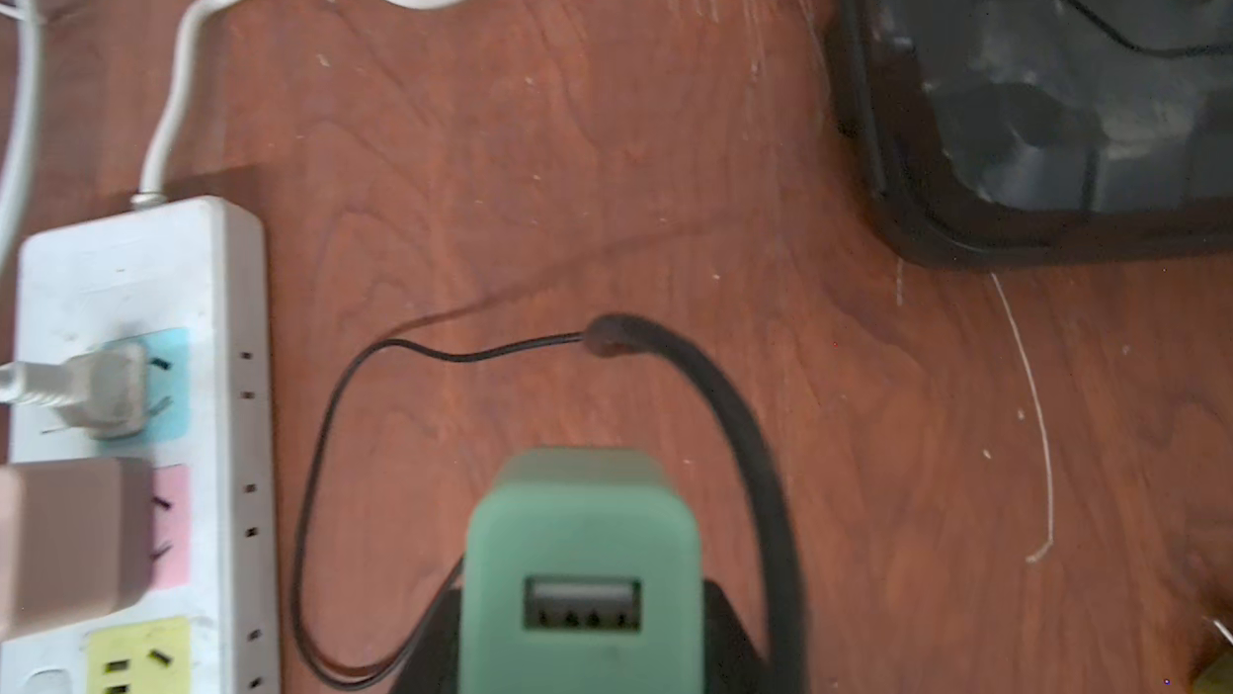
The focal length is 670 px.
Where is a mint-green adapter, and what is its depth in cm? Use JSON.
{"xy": [580, 606], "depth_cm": 7.1}
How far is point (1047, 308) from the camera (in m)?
0.213
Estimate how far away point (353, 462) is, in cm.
23.3
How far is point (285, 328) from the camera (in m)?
0.248
